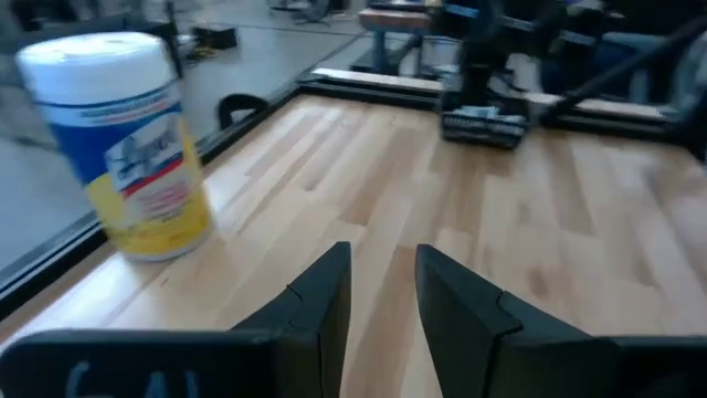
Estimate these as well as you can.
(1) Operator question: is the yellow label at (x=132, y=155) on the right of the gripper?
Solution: nope
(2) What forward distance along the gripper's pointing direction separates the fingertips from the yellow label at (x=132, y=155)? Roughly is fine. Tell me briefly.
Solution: 22 centimeters more.
